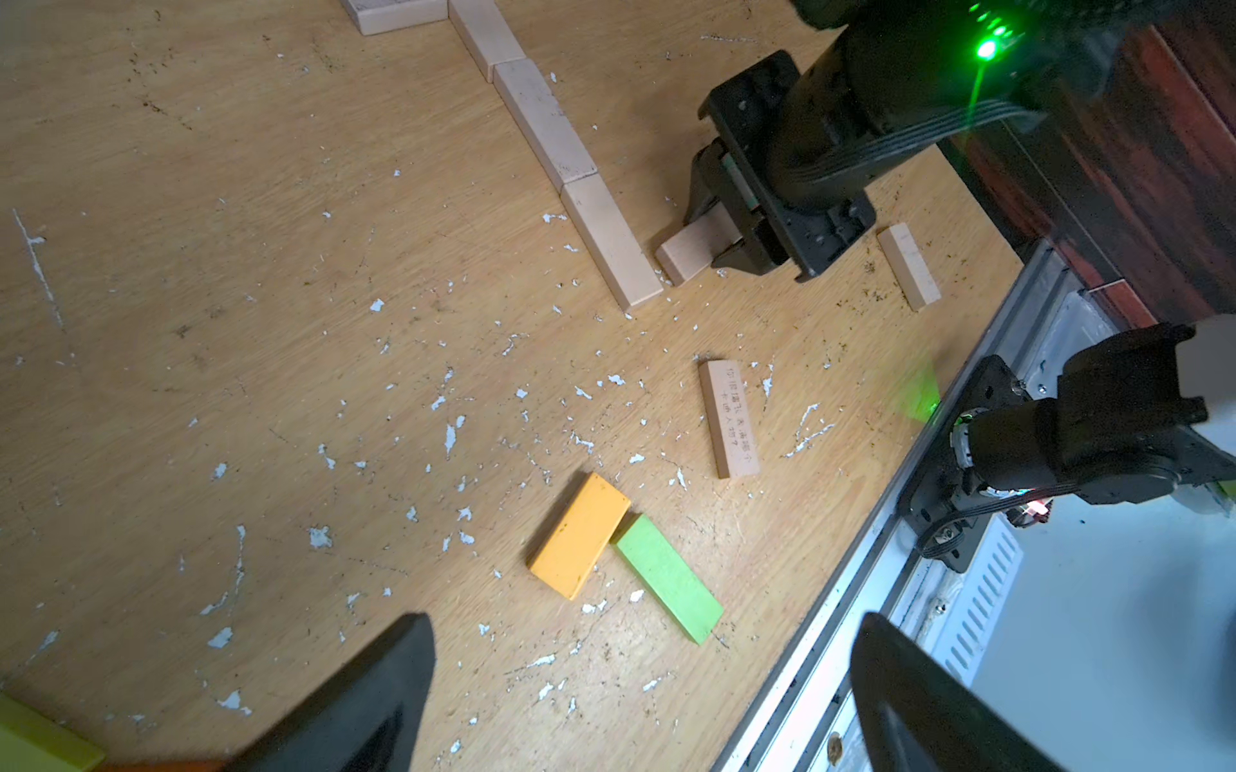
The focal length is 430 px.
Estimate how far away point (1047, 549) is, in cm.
38.2
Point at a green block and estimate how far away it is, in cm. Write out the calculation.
Location: (671, 580)
Edge pixels: (628, 529), (712, 629)
Size in pixels = sqrt((712 - 628)^2 + (629 - 529)^2) = 131 px
Real size ≈ 7.5 cm
Depth = focal length * real size / size in pixels = 430 * 7.5 / 131 = 24.6 cm
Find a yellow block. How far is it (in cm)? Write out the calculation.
Location: (564, 561)
Edge pixels: (560, 521), (602, 550)
Size in pixels = sqrt((602 - 560)^2 + (550 - 521)^2) = 51 px
Real size ≈ 2.8 cm
Depth = focal length * real size / size in pixels = 430 * 2.8 / 51 = 23.6 cm
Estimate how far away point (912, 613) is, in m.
0.319
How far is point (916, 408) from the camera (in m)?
0.375
